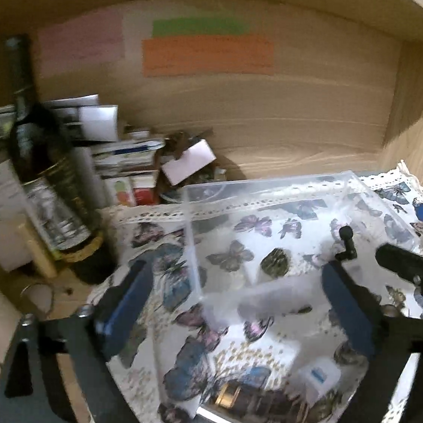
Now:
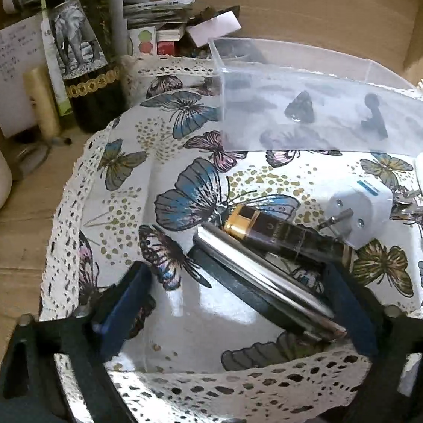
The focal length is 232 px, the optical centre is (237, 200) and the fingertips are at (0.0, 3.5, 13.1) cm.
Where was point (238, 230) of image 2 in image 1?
[225, 403]
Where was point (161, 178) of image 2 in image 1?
[163, 358]
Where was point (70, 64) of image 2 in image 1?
[55, 238]
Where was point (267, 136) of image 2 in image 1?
[244, 303]
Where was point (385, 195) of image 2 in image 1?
[333, 377]
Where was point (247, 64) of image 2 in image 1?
[221, 201]
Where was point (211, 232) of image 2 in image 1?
[207, 410]
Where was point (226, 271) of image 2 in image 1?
out of view
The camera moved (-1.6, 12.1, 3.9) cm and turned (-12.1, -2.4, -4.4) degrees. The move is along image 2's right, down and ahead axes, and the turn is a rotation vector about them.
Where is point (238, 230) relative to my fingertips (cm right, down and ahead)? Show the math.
In image 1: (225, 403)
Lens distortion: too large to triangulate
Estimated depth ~ 13.1 cm
Right of the camera = (x - centre x) * depth / focal length = (238 - 237) * 13.1 / 232 = 0.1 cm
Down from the camera = (y - centre y) * depth / focal length = (230 - 200) * 13.1 / 232 = 1.7 cm
Offset = (right, down, depth) - fingertips = (0.1, 1.7, 13.1) - (0.0, 3.5, 13.1) = (0.1, -1.8, 0.0) cm
If I closed now, would that point be between the fingertips? maybe
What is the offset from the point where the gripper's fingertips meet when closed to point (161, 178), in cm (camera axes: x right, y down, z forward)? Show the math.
In image 1: (163, 358)
Lens distortion: too large to triangulate
Estimated depth ~ 16.3 cm
Right of the camera ~ -5.6 cm
Down from the camera ~ -1.6 cm
Offset = (right, down, depth) - fingertips = (-5.6, -1.6, 16.3) - (0.0, 3.5, 13.1) = (-5.6, -5.1, 3.2) cm
If I closed now, would that point be between the fingertips? no
